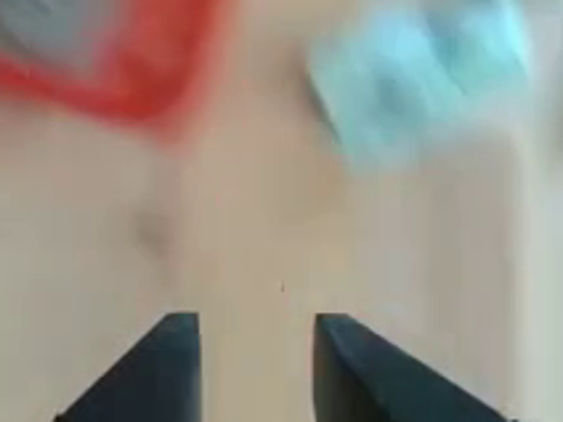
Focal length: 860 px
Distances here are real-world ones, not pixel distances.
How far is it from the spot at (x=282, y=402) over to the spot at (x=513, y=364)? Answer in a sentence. The 3D distance between the spot at (x=282, y=402) and the spot at (x=513, y=364) comes to 60 millimeters.
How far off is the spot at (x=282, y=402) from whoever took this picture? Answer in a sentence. The camera is separated from the spot at (x=282, y=402) by 191 millimeters.
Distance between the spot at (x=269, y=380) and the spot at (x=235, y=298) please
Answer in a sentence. The direct distance between the spot at (x=269, y=380) and the spot at (x=235, y=298) works out to 20 millimeters.
